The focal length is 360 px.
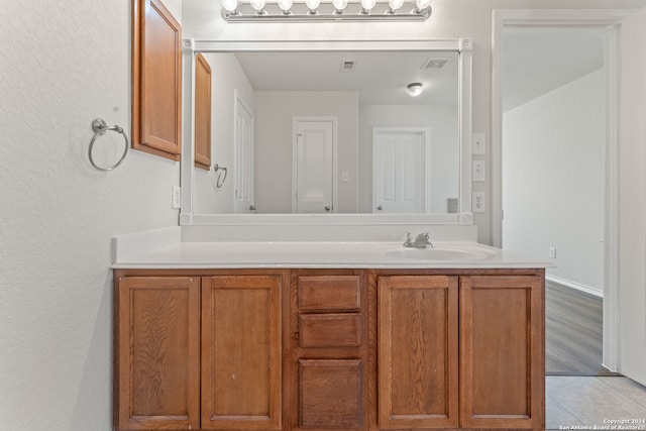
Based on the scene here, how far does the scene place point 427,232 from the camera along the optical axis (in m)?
1.90

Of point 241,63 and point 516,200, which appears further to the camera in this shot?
point 516,200

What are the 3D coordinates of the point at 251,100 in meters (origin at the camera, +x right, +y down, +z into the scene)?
(-0.38, -0.62, 1.94)

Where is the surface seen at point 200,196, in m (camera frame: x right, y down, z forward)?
(-0.66, -0.10, 1.94)

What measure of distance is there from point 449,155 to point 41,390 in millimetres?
1919

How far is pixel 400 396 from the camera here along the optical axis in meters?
1.34

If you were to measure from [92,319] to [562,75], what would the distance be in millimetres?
4686

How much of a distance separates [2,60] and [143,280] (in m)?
0.78

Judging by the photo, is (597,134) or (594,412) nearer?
(594,412)

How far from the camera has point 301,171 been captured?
1.94 meters

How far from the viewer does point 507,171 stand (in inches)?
219

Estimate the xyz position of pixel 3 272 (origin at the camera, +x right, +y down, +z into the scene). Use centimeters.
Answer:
(-79, 14, 89)

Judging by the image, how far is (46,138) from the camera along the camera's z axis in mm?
1013

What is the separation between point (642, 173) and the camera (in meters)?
1.88

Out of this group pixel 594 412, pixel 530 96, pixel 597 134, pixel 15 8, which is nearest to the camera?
pixel 15 8

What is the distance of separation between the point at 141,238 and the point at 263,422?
873 mm

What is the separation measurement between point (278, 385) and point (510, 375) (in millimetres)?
868

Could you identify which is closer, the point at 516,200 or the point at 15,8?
the point at 15,8

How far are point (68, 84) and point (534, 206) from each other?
5303 mm

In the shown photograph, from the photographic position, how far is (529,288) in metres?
1.34

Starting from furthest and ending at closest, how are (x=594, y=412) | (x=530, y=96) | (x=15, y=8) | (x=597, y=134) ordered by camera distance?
(x=530, y=96) > (x=597, y=134) > (x=594, y=412) > (x=15, y=8)

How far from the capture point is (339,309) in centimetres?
135

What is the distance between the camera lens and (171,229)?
1.77 meters
